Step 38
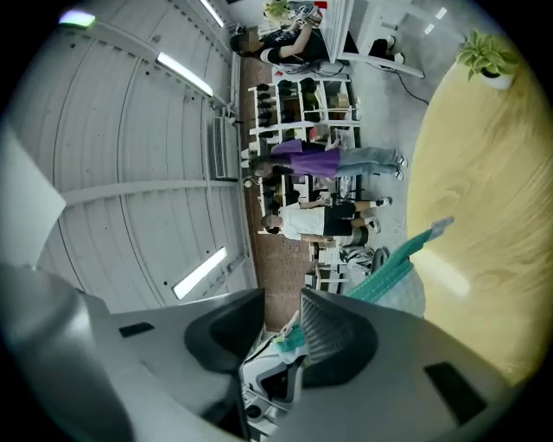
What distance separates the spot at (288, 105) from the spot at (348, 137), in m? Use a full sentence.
The spot at (288, 105) and the spot at (348, 137) sit about 1.53 m from each other.
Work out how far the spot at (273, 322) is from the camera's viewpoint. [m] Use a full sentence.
By my estimate, the spot at (273, 322) is 4.43 m from the camera.
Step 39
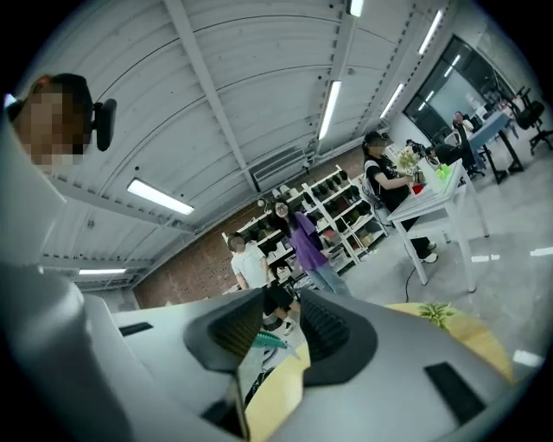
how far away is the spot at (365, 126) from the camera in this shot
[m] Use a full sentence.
The spot at (365, 126) lies at roughly 3.03 m from the camera.
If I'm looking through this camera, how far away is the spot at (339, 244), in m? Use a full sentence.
The distance from the camera to the spot at (339, 244) comes out to 2.45 m.
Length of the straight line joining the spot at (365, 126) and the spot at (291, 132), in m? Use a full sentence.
The distance separating the spot at (365, 126) and the spot at (291, 132) is roughly 2.74 m.
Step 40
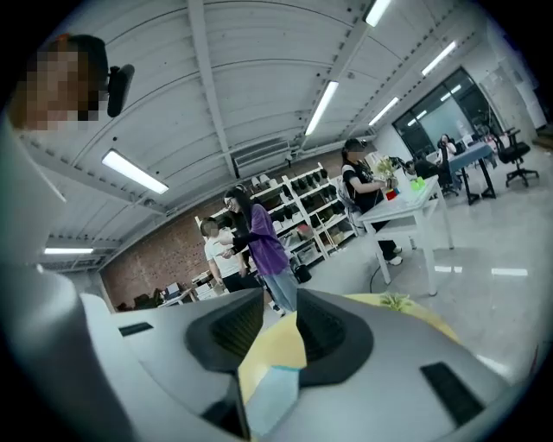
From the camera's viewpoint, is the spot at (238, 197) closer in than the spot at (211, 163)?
yes
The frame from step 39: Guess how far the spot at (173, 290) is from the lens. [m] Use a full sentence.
The estimated depth of the spot at (173, 290) from the camera is 2.95 m.
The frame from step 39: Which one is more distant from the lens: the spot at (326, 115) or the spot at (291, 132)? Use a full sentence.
For the spot at (326, 115) versus the spot at (291, 132), the deeper object is the spot at (291, 132).
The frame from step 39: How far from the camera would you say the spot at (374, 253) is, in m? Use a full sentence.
Relative to the camera, the spot at (374, 253) sits at a depth of 2.20 m.
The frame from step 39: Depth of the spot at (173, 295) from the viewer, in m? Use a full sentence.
Relative to the camera, the spot at (173, 295) sits at a depth of 2.92 m.
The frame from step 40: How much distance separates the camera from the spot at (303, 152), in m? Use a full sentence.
The camera sees the spot at (303, 152) at a depth of 3.19 m.
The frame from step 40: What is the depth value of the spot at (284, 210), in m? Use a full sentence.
From the lens, the spot at (284, 210) is about 2.64 m away.
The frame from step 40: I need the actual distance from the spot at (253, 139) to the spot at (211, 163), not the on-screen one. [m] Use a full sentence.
The actual distance between the spot at (253, 139) and the spot at (211, 163) is close to 0.99 m.
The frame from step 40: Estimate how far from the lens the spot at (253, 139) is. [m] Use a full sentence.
The z-distance from the camera to the spot at (253, 139) is 2.39 m.
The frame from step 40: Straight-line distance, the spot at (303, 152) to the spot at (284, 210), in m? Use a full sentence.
The direct distance between the spot at (303, 152) and the spot at (284, 210) works out to 1.84 m.
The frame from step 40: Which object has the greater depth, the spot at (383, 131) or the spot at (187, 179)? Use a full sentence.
Between the spot at (187, 179) and the spot at (383, 131), the one that lies farther from the camera is the spot at (383, 131).
